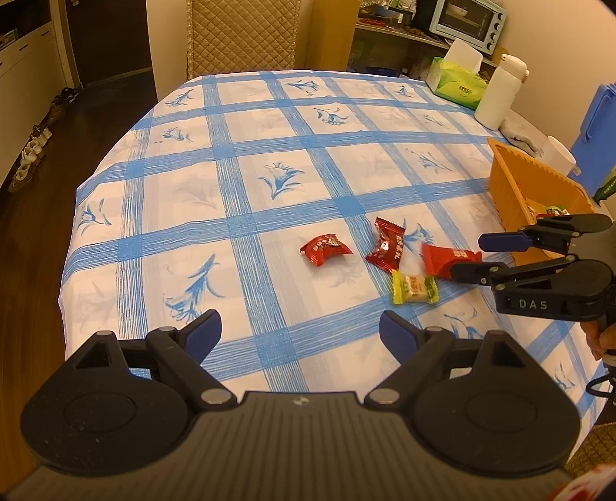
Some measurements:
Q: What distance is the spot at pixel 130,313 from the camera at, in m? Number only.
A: 0.207
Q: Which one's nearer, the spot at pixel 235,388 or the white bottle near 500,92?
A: spot at pixel 235,388
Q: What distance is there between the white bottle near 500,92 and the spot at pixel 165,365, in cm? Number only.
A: 70.0
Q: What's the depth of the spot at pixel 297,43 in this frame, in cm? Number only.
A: 112.3
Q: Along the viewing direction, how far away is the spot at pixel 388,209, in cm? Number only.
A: 30.9
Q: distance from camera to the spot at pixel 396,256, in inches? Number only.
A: 10.2
